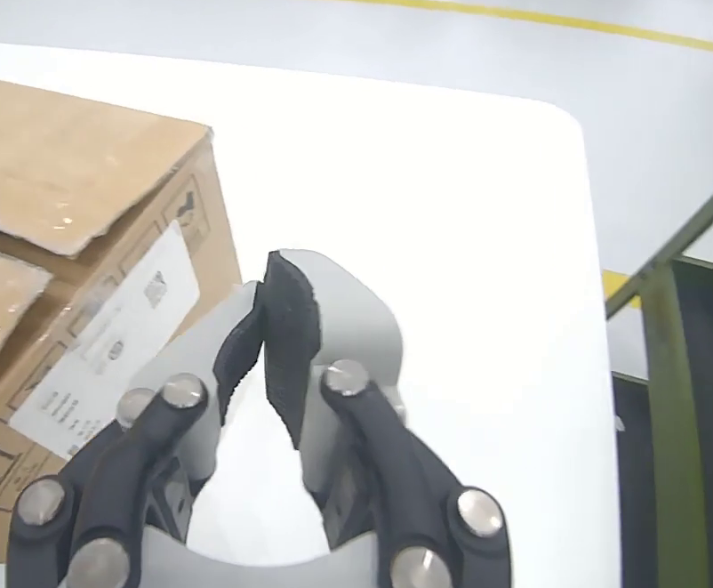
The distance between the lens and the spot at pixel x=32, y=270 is 6 inches.
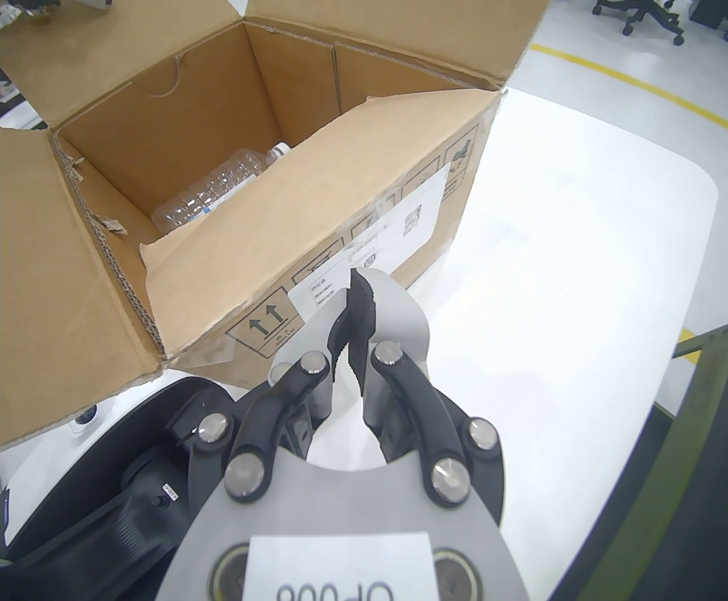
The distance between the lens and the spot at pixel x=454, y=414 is 3 inches.
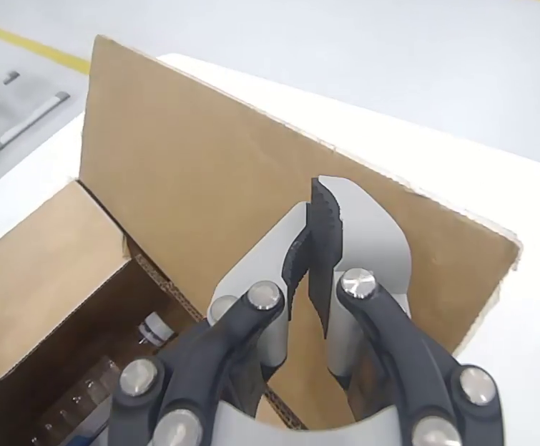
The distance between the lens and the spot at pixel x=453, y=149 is 16 inches.
